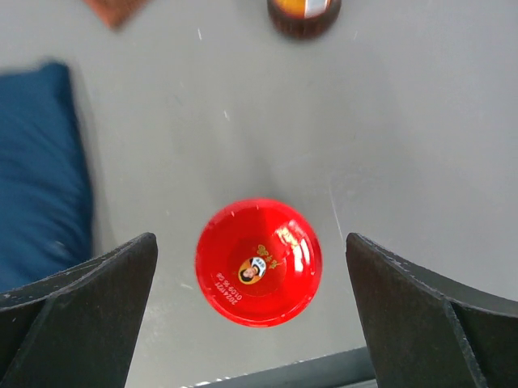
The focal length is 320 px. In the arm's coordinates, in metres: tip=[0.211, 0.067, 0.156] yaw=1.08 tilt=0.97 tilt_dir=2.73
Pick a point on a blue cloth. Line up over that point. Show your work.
Blue cloth: at (45, 190)
Where the gripper would land: (253, 238)
Offset right in the picture ≈ -0.200 m
Offset up in the picture ≈ 0.037 m
Picture right, in the arm's axes = (cos(yaw), sin(yaw)) = (cos(1.08), sin(1.08)) = (0.471, 0.882)
Picture up, in the arm's axes = (-sin(yaw), cos(yaw)) = (-0.882, 0.471)
Move = offset right · picture right + offset up · picture up = -0.200 · (0.471, 0.882) + 0.037 · (-0.882, 0.471) = (-0.127, -0.159) m
New position = tip + move = (0.211, 0.067) + (-0.127, -0.159) = (0.084, -0.092) m
Distance to move = √((-0.127)² + (-0.159)²) = 0.203 m
Lined up already (within 0.02 m)? 0.203 ≥ 0.02, so no
